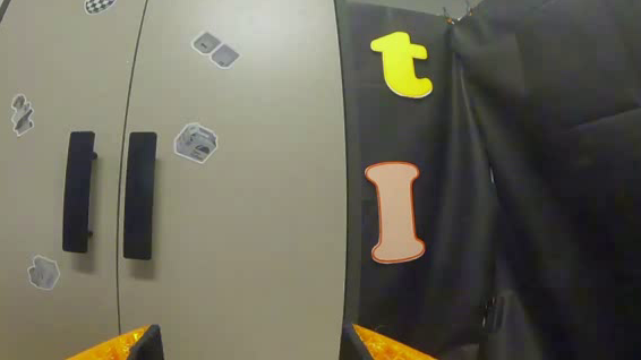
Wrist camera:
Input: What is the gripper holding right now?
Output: Nothing
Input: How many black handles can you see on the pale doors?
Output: Two
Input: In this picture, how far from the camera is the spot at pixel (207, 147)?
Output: Approximately 14.7 inches.
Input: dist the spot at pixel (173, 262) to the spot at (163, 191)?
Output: Around 3.4 inches.
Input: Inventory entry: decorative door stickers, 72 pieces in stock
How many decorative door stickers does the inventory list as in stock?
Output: 72 pieces
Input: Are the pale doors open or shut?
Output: The pale doors are shut.
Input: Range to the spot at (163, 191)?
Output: Roughly 14.1 inches from the viewpoint.
